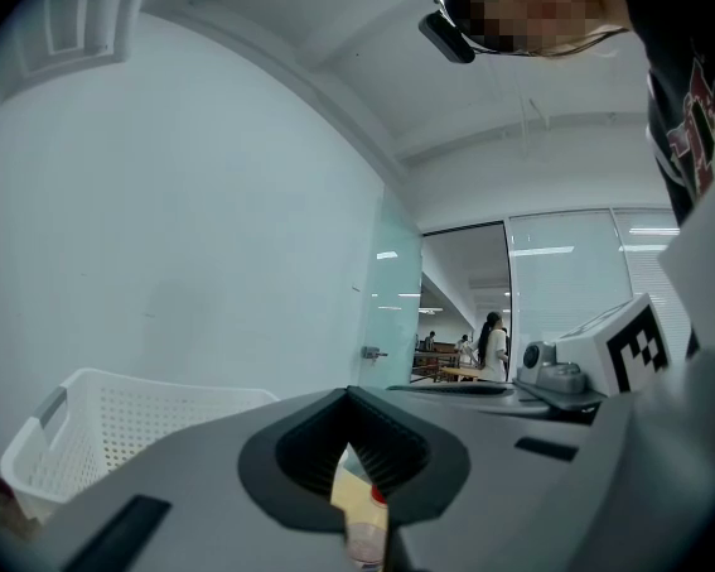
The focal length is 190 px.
What distance is point [389, 244] from the camera at, in feet? Tell me briefly.
Answer:
Somewhere near 5.1 feet.
How much extra distance from the camera does point [356, 160] have compared with point [225, 190], in feet? Answer in a sentence.
Answer:
The gap is 2.3 feet.
I'd like the distance from the camera to point [320, 198]. Give it in feet. Answer in a sentence.
Answer:
The camera is 3.5 feet from point [320, 198].
which one is more distant point [363, 211] or point [291, 245]
Answer in a sentence.
Answer:
Point [363, 211] sits farther back.
Quick check: how far is point [363, 211] from point [225, 190], in feet? Tell me briefly.
Answer:
Close to 3.2 feet.
What's the distance to point [517, 248] from the camera position, in feet? Tell me briefly.
Answer:
Around 4.8 feet.
